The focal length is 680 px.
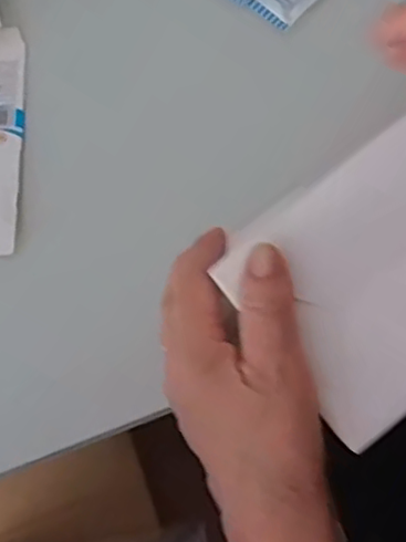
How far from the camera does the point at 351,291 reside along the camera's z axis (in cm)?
30.7

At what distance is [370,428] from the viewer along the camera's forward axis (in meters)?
0.30

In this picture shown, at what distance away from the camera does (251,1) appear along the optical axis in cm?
43.2

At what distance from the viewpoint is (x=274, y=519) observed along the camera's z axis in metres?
0.28

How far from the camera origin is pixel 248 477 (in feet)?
0.92

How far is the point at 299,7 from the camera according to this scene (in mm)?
424
